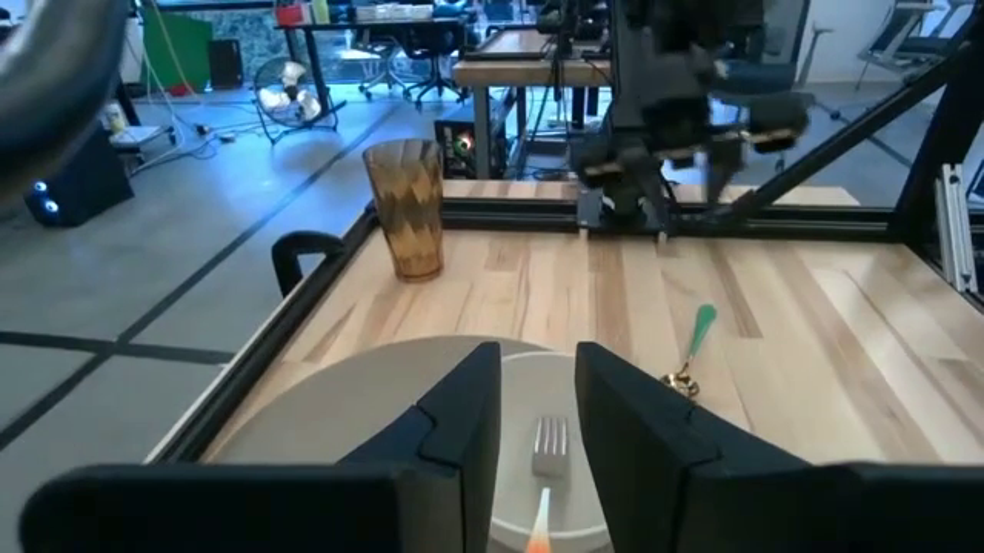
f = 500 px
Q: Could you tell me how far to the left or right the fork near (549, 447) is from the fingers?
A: 1.2 inches right
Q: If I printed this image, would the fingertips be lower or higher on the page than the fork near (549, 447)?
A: higher
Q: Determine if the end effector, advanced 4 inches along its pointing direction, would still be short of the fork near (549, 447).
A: yes
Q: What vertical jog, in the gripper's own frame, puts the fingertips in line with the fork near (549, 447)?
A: 7.9 inches down
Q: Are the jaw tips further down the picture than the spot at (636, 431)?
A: no
